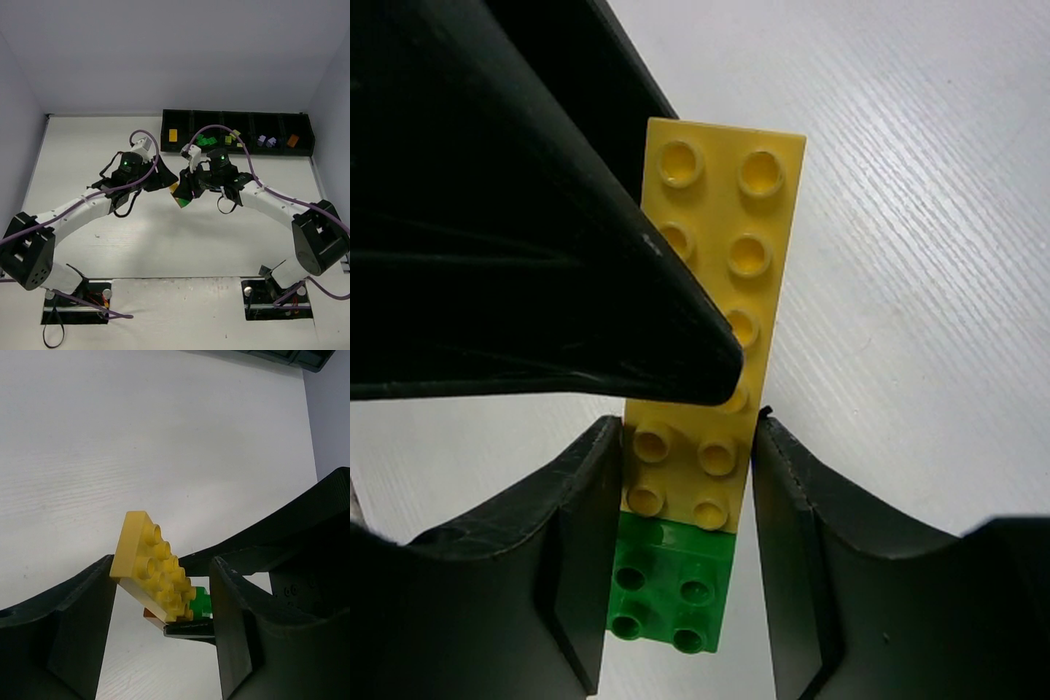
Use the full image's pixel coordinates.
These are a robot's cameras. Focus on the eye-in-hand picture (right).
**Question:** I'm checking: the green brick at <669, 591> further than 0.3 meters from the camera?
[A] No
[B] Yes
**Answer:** A

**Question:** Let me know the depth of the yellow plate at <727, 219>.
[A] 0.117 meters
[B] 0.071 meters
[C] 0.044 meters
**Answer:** A

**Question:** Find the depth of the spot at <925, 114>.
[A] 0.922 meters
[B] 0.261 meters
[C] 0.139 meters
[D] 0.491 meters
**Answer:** B

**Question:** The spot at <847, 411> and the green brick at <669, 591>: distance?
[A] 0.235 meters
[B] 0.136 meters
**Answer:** B

